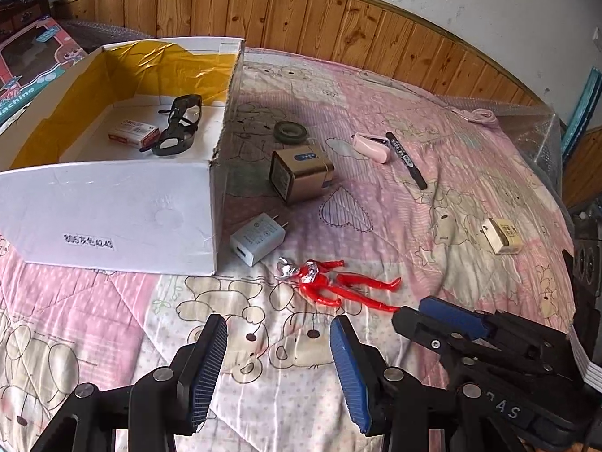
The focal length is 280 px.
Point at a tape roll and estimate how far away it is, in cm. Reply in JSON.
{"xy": [289, 133], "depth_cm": 37.6}
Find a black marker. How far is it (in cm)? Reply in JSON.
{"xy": [396, 145], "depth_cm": 40.1}
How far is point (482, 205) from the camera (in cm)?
38.0
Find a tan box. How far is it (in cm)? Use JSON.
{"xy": [301, 171], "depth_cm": 26.4}
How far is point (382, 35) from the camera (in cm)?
50.4
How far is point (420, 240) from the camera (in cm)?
29.9
